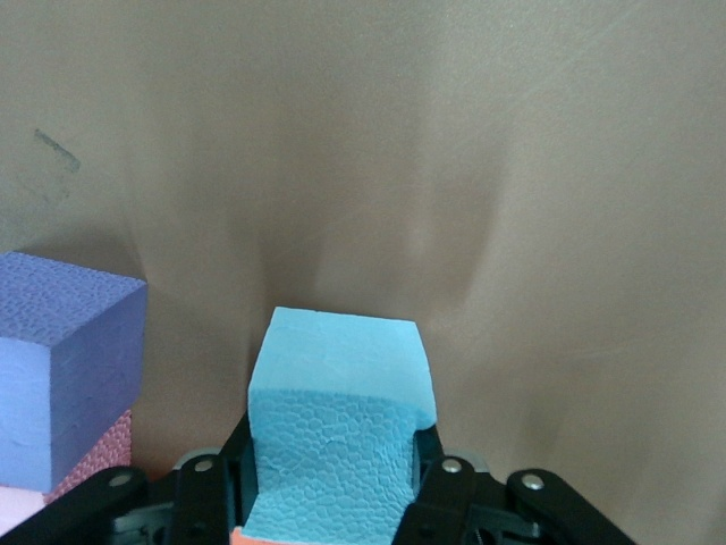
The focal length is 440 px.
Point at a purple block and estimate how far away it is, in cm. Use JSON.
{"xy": [64, 375], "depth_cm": 14.3}
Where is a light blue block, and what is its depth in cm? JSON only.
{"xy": [335, 409], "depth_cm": 13.2}
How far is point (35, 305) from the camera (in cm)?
15.2
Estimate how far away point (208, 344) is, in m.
0.196
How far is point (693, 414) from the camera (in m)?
0.196
